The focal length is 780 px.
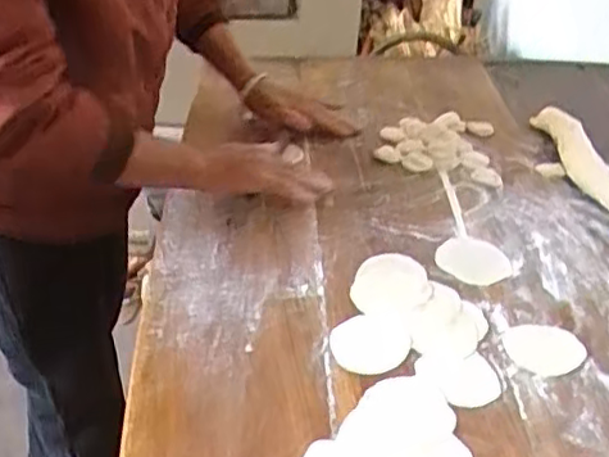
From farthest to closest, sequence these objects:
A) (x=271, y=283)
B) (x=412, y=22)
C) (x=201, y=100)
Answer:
(x=412, y=22)
(x=201, y=100)
(x=271, y=283)

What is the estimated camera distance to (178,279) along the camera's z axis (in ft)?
2.664

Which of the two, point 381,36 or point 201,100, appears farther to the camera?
point 381,36

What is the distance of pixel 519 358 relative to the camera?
726mm

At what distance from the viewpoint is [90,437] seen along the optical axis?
1110 millimetres

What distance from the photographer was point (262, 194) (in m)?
0.911

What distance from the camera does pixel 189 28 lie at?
122.4cm

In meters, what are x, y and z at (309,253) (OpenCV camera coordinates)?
(0.005, 0.027, 0.846)

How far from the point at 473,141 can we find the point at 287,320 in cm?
48.1

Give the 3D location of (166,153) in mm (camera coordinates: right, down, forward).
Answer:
(-147, -79, 828)

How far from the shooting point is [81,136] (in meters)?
0.814

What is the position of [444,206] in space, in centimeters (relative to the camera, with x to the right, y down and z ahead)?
(16.8, -2.7, 94.3)

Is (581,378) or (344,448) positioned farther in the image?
(581,378)

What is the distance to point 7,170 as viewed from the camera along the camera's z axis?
886mm

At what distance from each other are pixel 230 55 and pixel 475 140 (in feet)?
1.419

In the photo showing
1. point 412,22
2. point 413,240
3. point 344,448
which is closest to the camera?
point 344,448

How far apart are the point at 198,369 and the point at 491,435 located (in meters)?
0.262

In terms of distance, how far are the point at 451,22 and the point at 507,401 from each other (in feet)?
6.697

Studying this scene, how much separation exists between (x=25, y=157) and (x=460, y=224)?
0.498 meters

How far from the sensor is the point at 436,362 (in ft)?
2.335

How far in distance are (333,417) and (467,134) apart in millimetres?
587

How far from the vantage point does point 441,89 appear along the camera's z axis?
1.281 metres

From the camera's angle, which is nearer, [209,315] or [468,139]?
[209,315]
